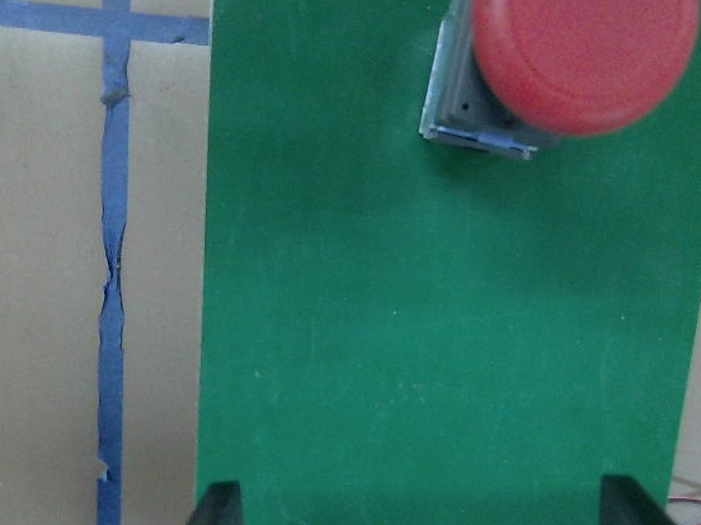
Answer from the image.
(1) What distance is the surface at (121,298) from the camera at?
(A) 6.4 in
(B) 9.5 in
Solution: B
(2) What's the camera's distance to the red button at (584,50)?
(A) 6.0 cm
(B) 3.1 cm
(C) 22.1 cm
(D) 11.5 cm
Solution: D
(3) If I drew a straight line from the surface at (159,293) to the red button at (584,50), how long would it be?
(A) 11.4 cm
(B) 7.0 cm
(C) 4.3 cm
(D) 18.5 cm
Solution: D
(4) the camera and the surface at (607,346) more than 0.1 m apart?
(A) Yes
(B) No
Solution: A
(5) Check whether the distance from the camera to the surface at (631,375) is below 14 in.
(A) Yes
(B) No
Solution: A
